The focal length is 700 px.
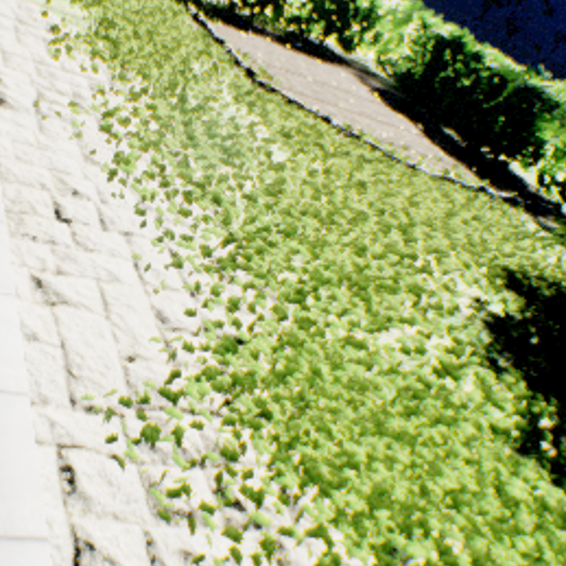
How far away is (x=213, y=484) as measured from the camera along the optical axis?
384 cm

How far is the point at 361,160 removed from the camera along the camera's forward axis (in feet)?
35.2

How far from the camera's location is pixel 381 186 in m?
9.94

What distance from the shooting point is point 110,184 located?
6103mm

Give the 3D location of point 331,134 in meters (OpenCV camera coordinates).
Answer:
(0.67, -2.32, 11.10)

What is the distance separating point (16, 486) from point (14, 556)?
347 mm

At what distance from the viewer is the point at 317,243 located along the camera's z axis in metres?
7.16

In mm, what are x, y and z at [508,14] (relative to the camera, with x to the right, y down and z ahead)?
(15440, -19341, 53564)

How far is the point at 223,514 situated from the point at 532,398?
3.89 meters

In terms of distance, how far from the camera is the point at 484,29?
156 ft

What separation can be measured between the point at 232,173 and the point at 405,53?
12567 mm

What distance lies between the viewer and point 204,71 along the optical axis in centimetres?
1084

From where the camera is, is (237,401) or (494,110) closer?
(237,401)

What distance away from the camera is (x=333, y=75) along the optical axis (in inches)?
625

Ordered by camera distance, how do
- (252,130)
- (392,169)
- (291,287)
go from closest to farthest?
1. (291,287)
2. (252,130)
3. (392,169)

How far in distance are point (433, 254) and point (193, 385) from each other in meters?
5.11

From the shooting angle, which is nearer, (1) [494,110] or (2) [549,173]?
(2) [549,173]

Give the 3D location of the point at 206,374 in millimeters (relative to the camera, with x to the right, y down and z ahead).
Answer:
(-511, 581, 4528)

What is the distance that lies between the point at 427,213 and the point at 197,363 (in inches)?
234

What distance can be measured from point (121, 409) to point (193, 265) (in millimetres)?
1971

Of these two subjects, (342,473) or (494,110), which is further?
(494,110)

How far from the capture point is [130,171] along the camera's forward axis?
6472mm

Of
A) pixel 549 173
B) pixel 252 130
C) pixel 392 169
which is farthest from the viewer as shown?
pixel 549 173
